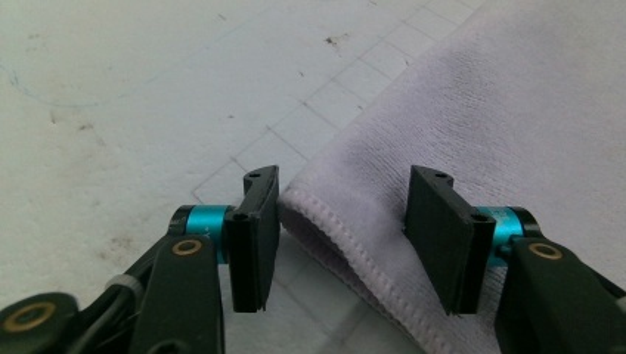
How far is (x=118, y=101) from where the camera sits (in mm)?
134

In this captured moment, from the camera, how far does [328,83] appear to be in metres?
0.145

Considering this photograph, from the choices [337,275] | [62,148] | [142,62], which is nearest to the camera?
[337,275]

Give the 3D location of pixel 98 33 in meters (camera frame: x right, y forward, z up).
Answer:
(-0.104, 0.154, 0.070)

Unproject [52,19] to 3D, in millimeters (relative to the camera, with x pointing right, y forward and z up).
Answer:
(-128, 157, 78)

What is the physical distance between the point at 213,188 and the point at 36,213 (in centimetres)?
6.0

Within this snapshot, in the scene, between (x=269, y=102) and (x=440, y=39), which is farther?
(x=440, y=39)

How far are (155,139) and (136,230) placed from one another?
0.124 ft

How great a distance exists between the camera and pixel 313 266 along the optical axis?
0.310 ft

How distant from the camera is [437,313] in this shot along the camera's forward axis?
82mm

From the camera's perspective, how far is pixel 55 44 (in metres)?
0.148

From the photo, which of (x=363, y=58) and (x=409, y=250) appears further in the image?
(x=363, y=58)

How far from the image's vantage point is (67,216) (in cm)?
10.9

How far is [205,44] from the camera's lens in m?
0.153

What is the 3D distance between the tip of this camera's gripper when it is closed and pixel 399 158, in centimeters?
2.6

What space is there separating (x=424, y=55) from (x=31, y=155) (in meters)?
0.170

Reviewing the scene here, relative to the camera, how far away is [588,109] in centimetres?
14.0

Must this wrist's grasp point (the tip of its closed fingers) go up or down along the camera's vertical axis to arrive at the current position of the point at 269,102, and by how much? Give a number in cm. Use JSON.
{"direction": "up", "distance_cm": 3.9}

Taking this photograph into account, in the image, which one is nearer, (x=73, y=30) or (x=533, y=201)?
(x=533, y=201)

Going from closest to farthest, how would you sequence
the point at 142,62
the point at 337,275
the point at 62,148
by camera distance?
1. the point at 337,275
2. the point at 62,148
3. the point at 142,62

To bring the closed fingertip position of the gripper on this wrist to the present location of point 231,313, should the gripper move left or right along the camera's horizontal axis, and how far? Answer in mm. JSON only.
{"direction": "left", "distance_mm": 35}

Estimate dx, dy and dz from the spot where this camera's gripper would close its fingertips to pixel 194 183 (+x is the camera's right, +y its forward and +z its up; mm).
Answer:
(-53, 4, 5)

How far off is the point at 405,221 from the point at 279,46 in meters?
0.105

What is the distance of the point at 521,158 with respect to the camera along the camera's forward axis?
0.119 m

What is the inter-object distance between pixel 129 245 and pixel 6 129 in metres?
0.075

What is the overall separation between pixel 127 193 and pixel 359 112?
0.092m

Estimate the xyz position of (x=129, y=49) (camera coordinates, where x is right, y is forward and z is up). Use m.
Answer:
(-0.086, 0.149, 0.060)
